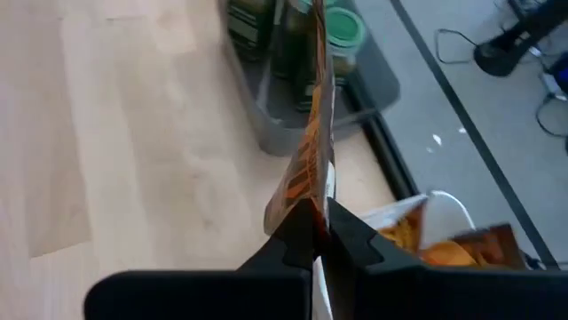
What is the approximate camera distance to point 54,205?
10.06 inches

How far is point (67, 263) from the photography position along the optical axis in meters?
0.242

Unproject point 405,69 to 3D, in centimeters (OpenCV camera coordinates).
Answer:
(65.3, -50.2, 155.3)

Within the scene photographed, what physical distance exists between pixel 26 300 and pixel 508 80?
2186 mm

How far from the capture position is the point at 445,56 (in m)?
1.657

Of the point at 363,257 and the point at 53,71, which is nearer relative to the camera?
the point at 363,257

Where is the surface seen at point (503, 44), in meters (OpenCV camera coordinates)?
(1.277, -0.684, 1.657)

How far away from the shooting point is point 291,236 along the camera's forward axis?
74 mm

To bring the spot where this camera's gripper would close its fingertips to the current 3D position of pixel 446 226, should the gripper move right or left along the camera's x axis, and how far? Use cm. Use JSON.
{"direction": "right", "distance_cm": 13.0}

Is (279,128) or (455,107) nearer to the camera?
(279,128)

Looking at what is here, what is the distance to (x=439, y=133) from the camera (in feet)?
4.698

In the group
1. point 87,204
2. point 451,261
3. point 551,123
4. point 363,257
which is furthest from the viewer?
point 551,123

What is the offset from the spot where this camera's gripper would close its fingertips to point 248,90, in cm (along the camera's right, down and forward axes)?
(-4.5, -8.6, 16.2)

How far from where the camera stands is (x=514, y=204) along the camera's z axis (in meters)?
1.356

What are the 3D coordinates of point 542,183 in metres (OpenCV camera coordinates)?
(1.305, 0.108, 1.437)

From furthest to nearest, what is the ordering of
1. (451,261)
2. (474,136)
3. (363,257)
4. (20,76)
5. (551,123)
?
(551,123) → (474,136) → (20,76) → (451,261) → (363,257)

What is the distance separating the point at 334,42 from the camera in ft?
0.782

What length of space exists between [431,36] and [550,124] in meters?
0.830

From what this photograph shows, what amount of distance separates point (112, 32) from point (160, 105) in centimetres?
11.2

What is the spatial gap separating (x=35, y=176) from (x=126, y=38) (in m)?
0.177

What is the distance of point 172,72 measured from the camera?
0.326 m

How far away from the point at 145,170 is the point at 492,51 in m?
2.054

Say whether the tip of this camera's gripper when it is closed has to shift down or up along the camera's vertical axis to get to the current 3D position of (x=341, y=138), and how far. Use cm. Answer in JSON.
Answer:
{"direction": "up", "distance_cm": 4.5}

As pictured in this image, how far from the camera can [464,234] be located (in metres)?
0.222

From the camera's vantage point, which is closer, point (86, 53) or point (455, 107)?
point (86, 53)

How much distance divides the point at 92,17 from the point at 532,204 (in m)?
1.810

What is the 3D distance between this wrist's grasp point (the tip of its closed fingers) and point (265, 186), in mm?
193
